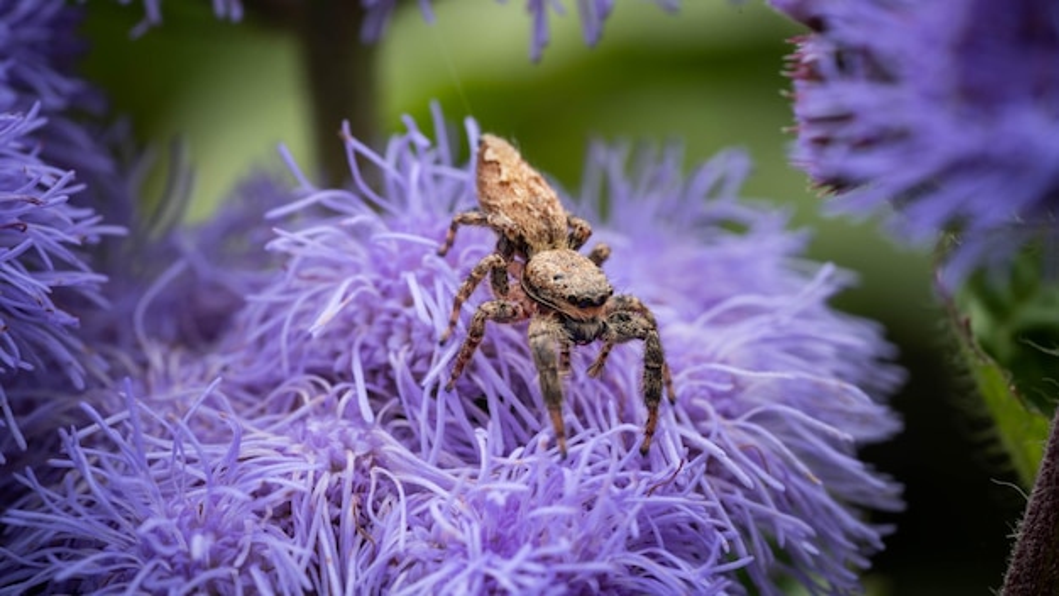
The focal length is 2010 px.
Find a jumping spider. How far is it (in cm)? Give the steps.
Position in the image: (547, 283)
Endpoints: (479, 144), (648, 449)
Apparent span = sqrt((648 - 479)**2 + (449 - 144)**2) = 349 px
Real span ~ 1.1 cm
Depth = focal length * real span / apparent span = 2010 * 1.1 / 349 = 6.3 cm
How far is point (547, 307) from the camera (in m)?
0.063
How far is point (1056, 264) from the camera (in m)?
0.050
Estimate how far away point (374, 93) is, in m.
0.088
